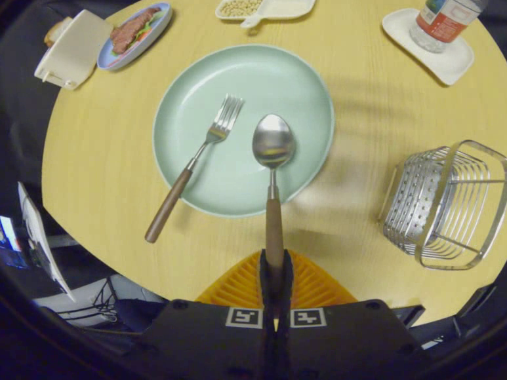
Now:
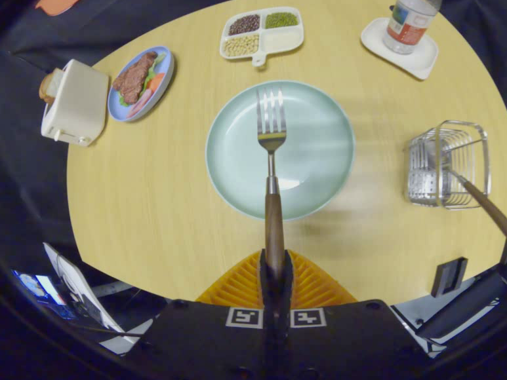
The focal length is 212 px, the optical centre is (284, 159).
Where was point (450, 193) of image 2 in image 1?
[438, 237]
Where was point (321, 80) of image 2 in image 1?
[316, 55]
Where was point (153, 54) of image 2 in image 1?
[156, 9]
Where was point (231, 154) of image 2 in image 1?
[182, 122]
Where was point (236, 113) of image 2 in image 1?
[207, 73]
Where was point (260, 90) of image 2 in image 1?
[240, 53]
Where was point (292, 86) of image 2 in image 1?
[278, 54]
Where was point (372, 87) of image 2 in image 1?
[378, 76]
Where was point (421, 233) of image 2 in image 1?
[382, 273]
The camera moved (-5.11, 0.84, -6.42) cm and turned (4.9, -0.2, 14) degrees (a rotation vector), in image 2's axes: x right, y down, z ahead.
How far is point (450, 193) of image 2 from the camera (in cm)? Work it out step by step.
Match in image 1: (438, 237)
Lens distortion: too large to triangulate
Depth by eye ~ 22.9 cm
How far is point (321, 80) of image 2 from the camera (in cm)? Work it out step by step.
Match in image 1: (316, 55)
Lens distortion: too large to triangulate
Depth by eye ~ 30.8 cm
